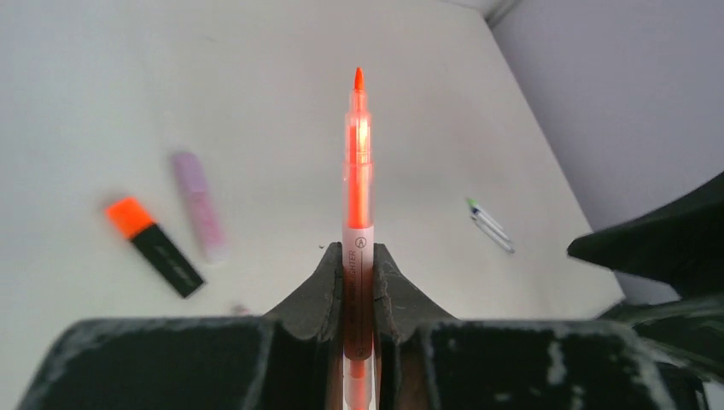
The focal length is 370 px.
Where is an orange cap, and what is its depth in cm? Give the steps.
Pixel: (129, 217)
Opposite edges: (117, 203), (141, 231)
Size in pixels = √((141 - 117)² + (231 - 203)²) = 37 px
Physical size ≈ 3.3 cm
Distance = focal length × physical size / size in pixels = 370 × 3.3 / 37 = 33.0 cm
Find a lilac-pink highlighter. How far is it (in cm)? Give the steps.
Pixel: (187, 166)
Opposite edges: (181, 151), (220, 262)
Size in pixels = √((220 - 181)² + (262 - 151)²) = 118 px
Physical size ≈ 12.1 cm
Distance = focal length × physical size / size in pixels = 370 × 12.1 / 118 = 37.9 cm
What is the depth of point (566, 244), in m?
0.683
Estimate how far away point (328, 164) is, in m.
0.479
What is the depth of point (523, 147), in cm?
74.0
